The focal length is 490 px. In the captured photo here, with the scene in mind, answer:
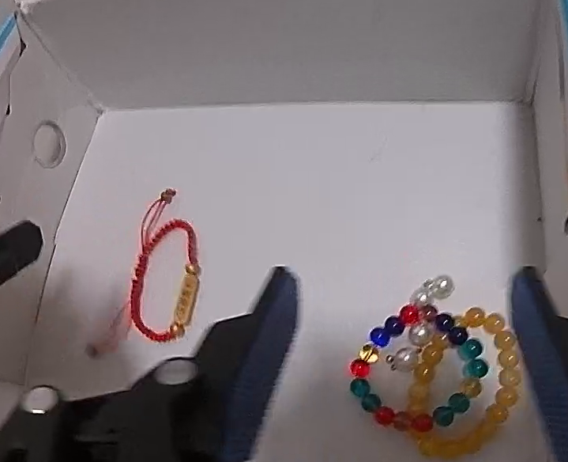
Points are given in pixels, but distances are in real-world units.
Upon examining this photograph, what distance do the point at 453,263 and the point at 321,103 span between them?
0.13 metres

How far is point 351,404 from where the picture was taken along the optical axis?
232 millimetres

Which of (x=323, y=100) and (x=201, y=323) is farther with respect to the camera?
(x=323, y=100)

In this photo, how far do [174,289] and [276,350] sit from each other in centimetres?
19.5

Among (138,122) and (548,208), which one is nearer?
(548,208)

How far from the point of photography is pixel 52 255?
334 millimetres

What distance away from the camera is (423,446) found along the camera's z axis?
210 mm

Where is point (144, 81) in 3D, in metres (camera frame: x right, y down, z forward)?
(-0.103, -0.099, 0.324)

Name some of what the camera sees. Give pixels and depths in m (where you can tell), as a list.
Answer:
- red cord bracelet [164, 278]
- open white cardboard box [287, 24]: 0.249 m

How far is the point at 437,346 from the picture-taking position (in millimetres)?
224

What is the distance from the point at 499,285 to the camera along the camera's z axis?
229 mm

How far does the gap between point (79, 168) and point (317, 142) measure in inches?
7.54

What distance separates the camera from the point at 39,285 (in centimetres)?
32.2

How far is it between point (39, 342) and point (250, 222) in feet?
0.59

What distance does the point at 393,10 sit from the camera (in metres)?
0.22

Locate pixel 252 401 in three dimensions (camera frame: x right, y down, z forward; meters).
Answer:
(-0.007, 0.032, 0.088)

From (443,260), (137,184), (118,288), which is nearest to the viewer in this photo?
(443,260)

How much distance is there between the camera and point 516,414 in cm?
20.2
